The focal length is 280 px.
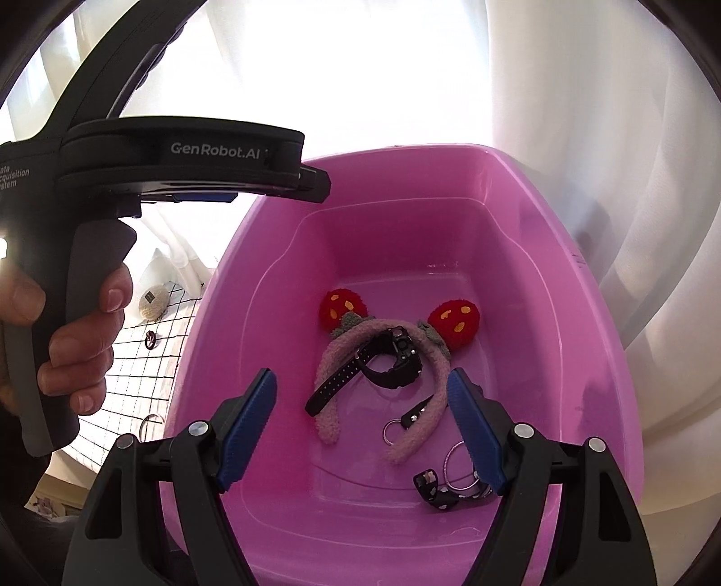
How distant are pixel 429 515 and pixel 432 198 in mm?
340

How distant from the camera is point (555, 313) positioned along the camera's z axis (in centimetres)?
16.1

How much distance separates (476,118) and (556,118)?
0.099 meters

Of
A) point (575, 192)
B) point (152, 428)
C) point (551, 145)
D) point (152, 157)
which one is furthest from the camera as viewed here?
point (152, 428)

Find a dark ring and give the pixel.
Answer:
(151, 338)

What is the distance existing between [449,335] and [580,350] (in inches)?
6.53

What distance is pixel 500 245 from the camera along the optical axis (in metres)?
0.250

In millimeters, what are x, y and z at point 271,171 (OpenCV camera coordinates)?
(-28, -42, 76)

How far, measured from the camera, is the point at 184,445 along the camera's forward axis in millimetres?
61

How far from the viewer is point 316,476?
0.255 meters

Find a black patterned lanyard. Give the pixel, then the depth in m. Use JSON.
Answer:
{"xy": [440, 489], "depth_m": 0.224}

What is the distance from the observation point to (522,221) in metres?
0.199

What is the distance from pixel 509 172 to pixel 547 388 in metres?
0.188

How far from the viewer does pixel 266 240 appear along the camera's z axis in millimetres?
239

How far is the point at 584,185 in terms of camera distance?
19.3 cm

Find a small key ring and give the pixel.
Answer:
(393, 426)

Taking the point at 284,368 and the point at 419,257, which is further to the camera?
the point at 419,257

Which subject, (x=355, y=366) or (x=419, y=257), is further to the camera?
(x=419, y=257)

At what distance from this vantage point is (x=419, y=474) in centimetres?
23.2

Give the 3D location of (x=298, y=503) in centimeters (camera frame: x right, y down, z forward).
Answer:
(-6.0, 19.0, 21.3)

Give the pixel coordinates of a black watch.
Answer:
[392, 361]

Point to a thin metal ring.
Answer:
(151,419)
